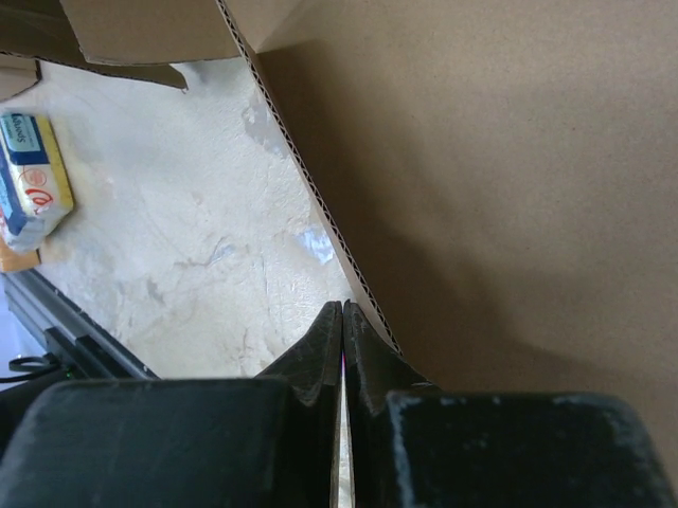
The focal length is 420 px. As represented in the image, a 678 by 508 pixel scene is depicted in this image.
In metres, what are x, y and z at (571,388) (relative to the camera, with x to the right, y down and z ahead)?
(0.018, 0.010, 0.034)

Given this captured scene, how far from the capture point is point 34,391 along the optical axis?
0.36 meters

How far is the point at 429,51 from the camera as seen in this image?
118mm

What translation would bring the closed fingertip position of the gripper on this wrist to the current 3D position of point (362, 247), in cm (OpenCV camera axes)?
(0.7, -2.3, 0.0)

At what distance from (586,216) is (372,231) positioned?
6.7 centimetres

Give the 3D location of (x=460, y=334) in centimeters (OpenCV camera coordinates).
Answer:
(3.6, 2.4, 13.2)

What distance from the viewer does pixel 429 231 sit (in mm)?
131

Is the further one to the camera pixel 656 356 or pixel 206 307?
pixel 206 307

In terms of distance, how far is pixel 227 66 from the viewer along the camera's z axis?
0.18 m

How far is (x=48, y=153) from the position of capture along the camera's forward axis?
32.5cm

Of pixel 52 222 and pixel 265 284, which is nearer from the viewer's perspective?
pixel 265 284

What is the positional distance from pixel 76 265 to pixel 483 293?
1.226ft

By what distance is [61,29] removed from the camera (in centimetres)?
14.5

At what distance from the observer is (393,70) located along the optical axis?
4.98 inches

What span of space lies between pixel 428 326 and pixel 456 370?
0.66 inches

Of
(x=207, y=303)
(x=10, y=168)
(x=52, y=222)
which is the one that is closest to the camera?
(x=207, y=303)

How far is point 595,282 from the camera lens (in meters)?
0.10

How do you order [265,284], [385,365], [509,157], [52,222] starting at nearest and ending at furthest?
[385,365] → [509,157] → [265,284] → [52,222]

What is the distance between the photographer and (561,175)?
0.338 feet

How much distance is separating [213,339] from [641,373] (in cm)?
20.1

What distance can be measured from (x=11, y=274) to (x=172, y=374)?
424 millimetres

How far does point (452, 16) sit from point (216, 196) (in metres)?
0.14

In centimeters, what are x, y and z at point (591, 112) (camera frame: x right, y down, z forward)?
(5.7, -3.5, 9.6)

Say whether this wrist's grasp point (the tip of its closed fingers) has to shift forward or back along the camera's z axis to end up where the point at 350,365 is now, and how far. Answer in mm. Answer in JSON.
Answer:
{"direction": "back", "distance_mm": 58}

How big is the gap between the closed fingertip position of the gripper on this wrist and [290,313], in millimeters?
44

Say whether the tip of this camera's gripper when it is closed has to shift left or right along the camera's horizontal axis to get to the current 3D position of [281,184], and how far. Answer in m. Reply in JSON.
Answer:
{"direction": "left", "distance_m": 0.026}
